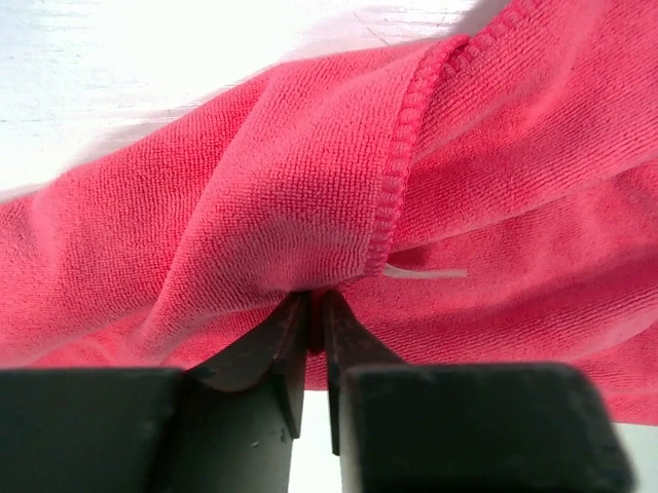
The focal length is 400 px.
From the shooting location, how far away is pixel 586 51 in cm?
11.2

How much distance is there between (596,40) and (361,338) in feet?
0.345

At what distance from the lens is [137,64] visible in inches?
4.60

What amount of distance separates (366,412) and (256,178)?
7.5cm

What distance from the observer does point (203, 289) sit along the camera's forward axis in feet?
0.383

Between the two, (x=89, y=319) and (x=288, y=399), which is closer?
(x=288, y=399)

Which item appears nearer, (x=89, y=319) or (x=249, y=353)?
(x=249, y=353)

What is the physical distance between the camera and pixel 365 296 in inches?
5.87

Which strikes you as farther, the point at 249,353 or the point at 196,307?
the point at 196,307

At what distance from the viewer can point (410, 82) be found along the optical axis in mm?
93

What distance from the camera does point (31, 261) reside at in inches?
4.97

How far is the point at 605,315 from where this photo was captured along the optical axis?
14.1 centimetres

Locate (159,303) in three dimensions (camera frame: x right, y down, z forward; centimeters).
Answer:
(-5.3, 1.6, 12.4)

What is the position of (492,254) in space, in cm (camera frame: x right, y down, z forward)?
(5.7, 0.1, 14.2)

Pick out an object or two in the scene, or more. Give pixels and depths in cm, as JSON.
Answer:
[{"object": "pink-red towel", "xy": [308, 205], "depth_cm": 9.8}]

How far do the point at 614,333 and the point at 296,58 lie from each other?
0.142 metres

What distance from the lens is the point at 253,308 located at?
0.439 feet

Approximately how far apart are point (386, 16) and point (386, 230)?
2.44 inches
